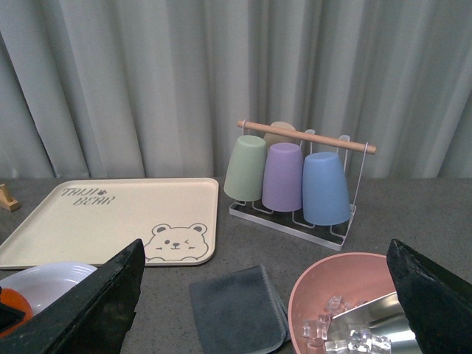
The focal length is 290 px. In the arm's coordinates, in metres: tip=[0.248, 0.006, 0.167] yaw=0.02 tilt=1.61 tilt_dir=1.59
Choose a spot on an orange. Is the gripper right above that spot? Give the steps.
Orange: at (10, 296)
Going straight down, the gripper lands: below the image
Offset right in the image ~ -0.294 m
Offset up in the image ~ 0.174 m
Image right, in the arm's axes = (cos(yaw), sin(yaw)) = (cos(0.02), sin(0.02)) = (1.000, 0.020)
Image up, in the arm's axes = (-sin(yaw), cos(yaw)) = (-0.020, 1.000)
Move = offset right * image right + offset up * image up = -0.294 * (1.000, 0.020) + 0.174 * (-0.020, 1.000) = (-0.297, 0.168) m
New position = tip + move = (0.248, 0.006) + (-0.297, 0.168) = (-0.049, 0.174) m
Length of the move = sqrt((-0.297)**2 + 0.168**2) = 0.341 m
Lined up (within 0.02 m)? 0.341 >= 0.02, so no
